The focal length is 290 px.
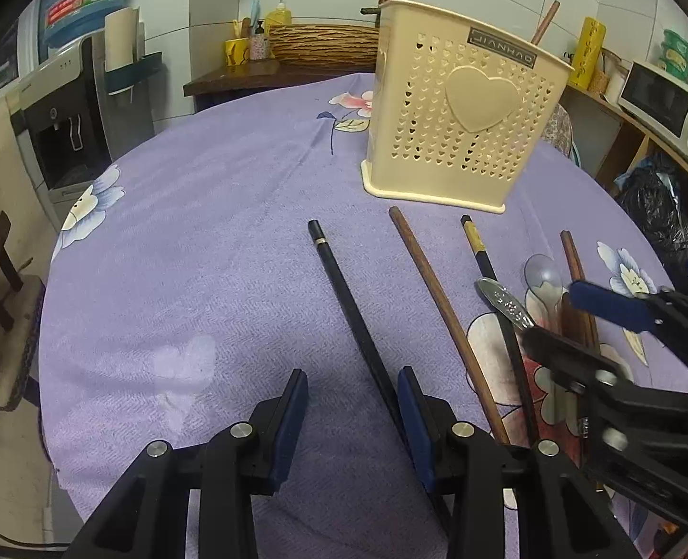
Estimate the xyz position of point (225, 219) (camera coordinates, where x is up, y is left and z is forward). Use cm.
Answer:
(4.4, 8.4, 19.3)

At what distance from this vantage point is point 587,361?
8.3 cm

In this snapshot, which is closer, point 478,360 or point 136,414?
point 136,414

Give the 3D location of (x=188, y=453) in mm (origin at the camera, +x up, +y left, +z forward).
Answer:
(-49, 45, 64)

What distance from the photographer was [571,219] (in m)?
0.260

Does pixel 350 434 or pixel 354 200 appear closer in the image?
pixel 350 434

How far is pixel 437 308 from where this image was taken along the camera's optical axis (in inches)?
6.32

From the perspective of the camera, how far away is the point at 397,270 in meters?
0.176

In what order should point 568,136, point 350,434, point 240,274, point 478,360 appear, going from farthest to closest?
1. point 568,136
2. point 240,274
3. point 478,360
4. point 350,434

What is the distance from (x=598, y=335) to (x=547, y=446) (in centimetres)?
17.2

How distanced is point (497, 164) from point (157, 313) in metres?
0.260

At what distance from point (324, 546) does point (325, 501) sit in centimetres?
2.1

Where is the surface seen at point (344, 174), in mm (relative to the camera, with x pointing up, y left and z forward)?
(91, 0, 242)

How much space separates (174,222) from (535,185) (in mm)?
384

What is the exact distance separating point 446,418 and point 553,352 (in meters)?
0.063

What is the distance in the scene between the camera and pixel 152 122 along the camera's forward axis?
2.290ft

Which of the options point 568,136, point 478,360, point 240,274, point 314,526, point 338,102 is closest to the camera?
point 314,526

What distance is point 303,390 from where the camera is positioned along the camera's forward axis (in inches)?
4.32

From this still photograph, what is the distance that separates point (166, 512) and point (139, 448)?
7.8 centimetres

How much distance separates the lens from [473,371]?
134 mm

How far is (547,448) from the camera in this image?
57 mm

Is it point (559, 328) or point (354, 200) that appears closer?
point (559, 328)

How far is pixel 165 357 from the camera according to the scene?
0.125 meters
